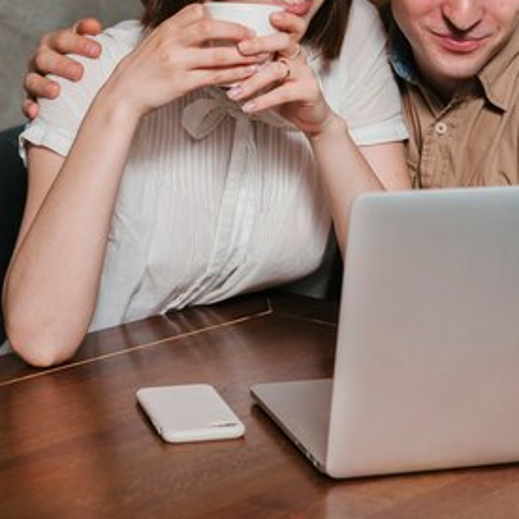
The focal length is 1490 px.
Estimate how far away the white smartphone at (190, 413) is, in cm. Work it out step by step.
Edges: (136, 391), (245, 433)
Physical span across the line of sight ≈ 10.5 cm
Apparent span = √((245 - 136)² + (433 - 391)²) = 117 px
Distance from the camera = focal length · physical span / apparent span = 1490 · 10.5 / 117 = 133.7 cm
